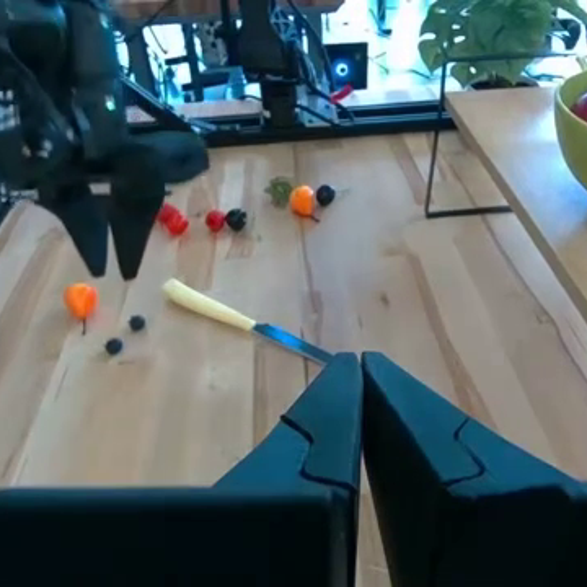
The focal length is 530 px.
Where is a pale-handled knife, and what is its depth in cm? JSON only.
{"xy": [242, 318], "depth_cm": 49.3}
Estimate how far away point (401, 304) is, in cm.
51.0
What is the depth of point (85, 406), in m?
0.430
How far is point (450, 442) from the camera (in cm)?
6.8
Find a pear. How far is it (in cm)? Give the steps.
Position in the image: (83, 299)
Opposite edges: (78, 282), (86, 322)
Apparent size = √((86 − 78)² + (322 − 282)²) = 41 px
Physical size ≈ 3.9 cm
Distance from the camera = focal length × physical size ÷ apparent size = 530 × 3.9 ÷ 41 = 50.4 cm
